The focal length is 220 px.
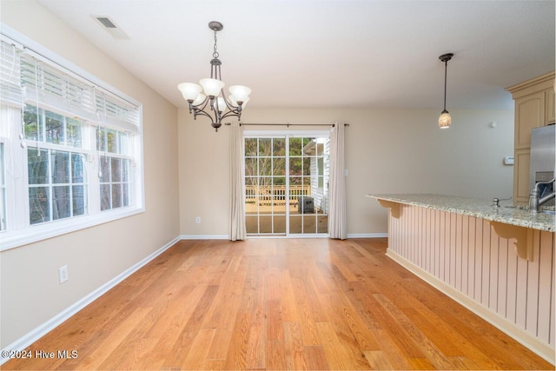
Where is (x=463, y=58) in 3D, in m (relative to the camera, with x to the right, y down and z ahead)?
(2.13, -1.46, 2.58)

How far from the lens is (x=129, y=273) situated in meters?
2.79

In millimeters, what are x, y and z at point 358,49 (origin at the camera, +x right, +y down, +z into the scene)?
(846, -1437, 2369)

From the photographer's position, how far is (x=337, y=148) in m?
4.31

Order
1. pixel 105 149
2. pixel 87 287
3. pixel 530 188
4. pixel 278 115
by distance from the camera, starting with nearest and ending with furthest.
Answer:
pixel 87 287 → pixel 105 149 → pixel 530 188 → pixel 278 115

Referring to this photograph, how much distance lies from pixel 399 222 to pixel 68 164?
155 inches

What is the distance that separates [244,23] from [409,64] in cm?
203

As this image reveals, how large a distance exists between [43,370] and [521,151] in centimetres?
551

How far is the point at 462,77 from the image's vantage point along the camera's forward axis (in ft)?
10.1

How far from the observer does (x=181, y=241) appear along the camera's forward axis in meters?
4.32

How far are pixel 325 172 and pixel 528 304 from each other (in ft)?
10.6

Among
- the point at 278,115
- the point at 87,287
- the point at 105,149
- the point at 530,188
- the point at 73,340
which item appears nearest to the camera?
the point at 73,340

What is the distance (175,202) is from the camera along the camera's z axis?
13.8 feet

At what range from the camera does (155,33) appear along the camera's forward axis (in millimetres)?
2104

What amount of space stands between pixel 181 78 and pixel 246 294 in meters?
2.83

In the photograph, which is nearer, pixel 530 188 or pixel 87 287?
pixel 87 287

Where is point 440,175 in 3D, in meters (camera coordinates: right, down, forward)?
(3.30, -0.21, 4.58)

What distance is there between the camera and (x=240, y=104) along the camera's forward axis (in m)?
1.99

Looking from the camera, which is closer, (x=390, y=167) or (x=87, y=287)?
(x=87, y=287)

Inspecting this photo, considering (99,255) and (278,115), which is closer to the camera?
(99,255)

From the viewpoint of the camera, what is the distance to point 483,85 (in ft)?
11.0

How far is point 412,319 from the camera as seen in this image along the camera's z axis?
1.89 m

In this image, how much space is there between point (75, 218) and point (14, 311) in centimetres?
83
